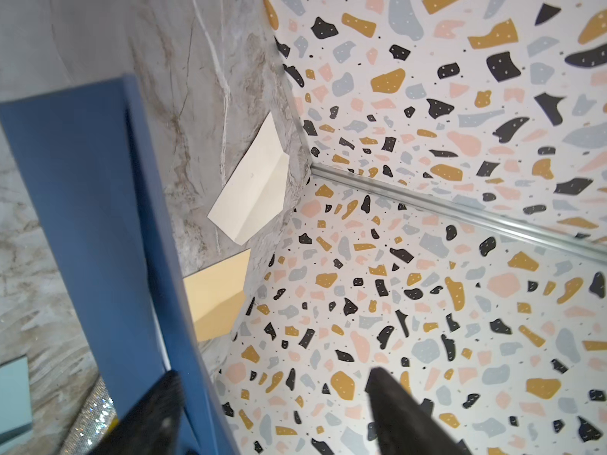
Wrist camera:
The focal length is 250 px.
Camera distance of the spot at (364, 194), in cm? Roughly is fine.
77 centimeters.

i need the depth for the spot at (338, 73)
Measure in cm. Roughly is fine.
47 centimeters.

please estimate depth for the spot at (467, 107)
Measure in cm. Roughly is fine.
43 centimeters.

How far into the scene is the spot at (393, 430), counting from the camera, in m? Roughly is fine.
0.07 meters.

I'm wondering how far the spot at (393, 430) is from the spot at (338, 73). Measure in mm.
500 millimeters.

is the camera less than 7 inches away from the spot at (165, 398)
Yes.

